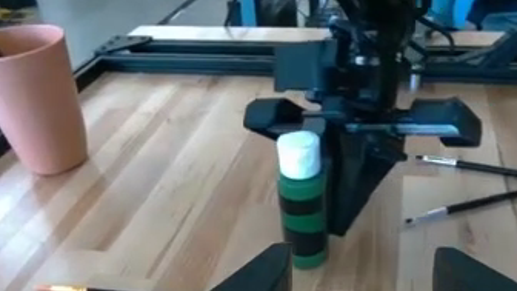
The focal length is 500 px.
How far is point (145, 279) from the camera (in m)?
0.361
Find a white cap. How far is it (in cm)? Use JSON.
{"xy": [297, 145], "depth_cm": 31.1}
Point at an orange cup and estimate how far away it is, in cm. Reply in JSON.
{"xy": [25, 79], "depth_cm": 41.0}
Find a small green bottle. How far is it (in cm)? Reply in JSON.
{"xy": [302, 187], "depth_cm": 32.1}
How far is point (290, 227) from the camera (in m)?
0.343
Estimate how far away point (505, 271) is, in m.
0.353
